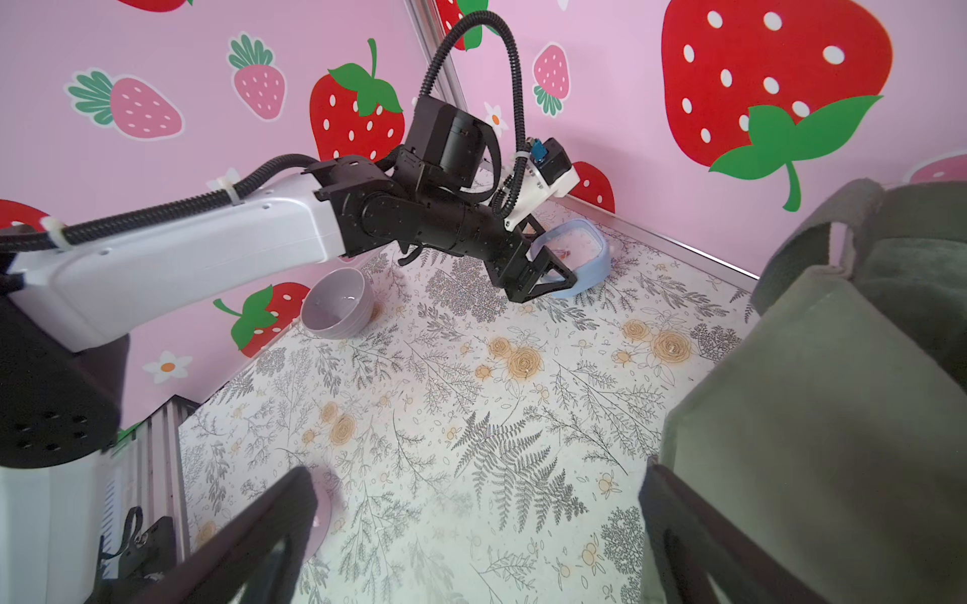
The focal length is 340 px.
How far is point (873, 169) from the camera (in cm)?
28.1
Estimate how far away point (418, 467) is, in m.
0.409
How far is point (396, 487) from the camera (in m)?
0.403
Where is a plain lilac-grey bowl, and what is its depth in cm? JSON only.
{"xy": [337, 303], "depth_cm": 57.4}
